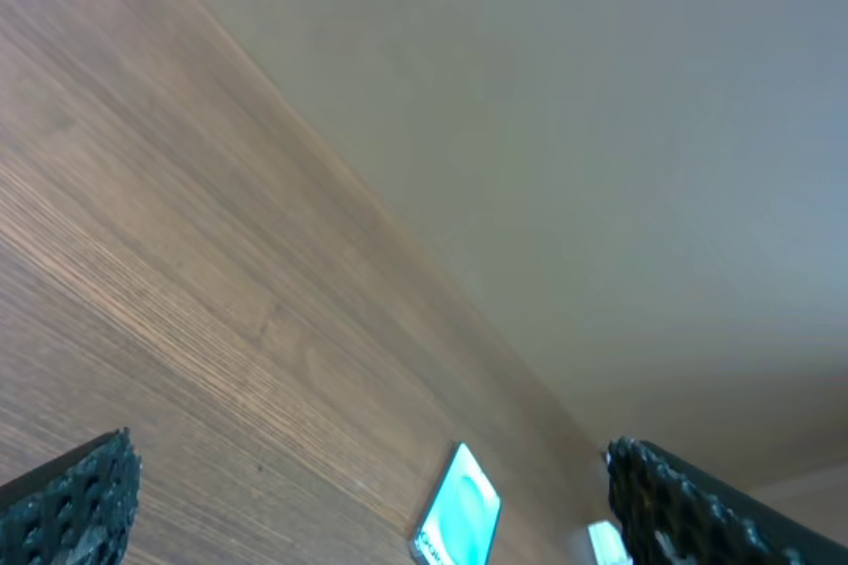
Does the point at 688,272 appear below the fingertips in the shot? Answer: No
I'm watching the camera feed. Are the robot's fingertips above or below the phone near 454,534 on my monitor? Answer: Above
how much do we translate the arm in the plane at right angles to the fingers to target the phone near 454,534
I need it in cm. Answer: Right 5.3 cm, then down 26.5 cm
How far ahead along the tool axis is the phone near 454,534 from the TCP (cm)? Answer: Around 18.8 cm
